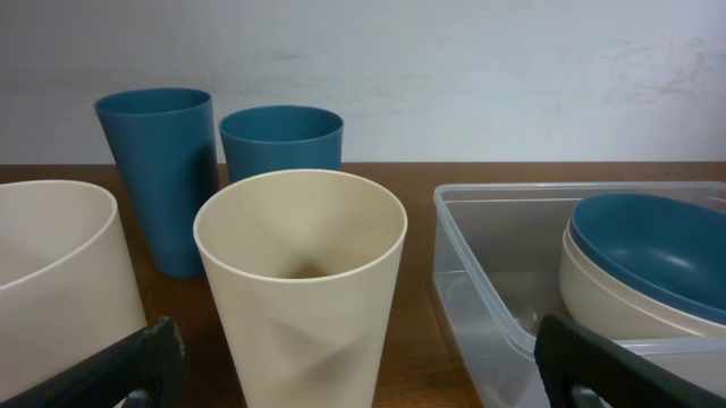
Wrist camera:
Operator: After the wrist spins the camera 180 degrees about its viewing axis, where does the blue cup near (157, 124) appear, right or left?
Robot: right
Operator: From the viewpoint of someone looking out from the camera, is the blue cup on their right or left?
Robot: left
Operator: To make the centring error on the container near (500, 220) worse, should the camera be rotated left or right?
Robot: left
